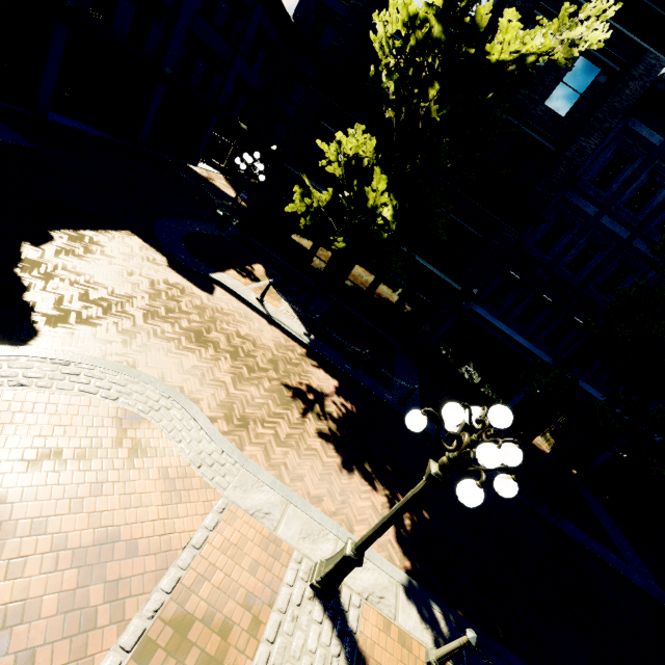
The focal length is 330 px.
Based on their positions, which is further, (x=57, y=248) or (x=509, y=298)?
(x=509, y=298)

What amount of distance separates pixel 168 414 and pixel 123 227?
24.7 feet

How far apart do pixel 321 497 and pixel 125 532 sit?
3330mm

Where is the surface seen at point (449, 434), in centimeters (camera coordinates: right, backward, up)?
(132, -376, -116)

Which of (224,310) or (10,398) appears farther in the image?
(224,310)

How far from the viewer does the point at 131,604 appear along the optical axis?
3518 millimetres

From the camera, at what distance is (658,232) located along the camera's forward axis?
13.4 meters

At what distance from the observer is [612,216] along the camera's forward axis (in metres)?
13.5

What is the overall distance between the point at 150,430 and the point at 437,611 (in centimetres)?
563

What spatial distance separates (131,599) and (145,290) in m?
6.72

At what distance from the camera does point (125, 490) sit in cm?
435

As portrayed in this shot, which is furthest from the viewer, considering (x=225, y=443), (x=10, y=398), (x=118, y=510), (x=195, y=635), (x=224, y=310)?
(x=224, y=310)

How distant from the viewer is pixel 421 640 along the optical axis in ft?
16.4

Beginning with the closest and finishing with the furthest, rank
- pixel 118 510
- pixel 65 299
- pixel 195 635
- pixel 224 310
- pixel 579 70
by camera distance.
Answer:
pixel 195 635 < pixel 118 510 < pixel 65 299 < pixel 224 310 < pixel 579 70

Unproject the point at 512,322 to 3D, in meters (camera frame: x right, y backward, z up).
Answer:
(8.44, -15.57, 0.46)

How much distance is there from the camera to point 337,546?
5.47m

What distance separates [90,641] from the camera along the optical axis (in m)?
3.15

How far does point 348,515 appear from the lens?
6312 mm

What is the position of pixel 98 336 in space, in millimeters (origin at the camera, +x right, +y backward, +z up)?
(-4454, -6320, -69)

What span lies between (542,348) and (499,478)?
14349mm

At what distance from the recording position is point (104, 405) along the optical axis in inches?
207

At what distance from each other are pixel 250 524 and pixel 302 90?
28.7 m

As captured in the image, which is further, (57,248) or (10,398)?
(57,248)
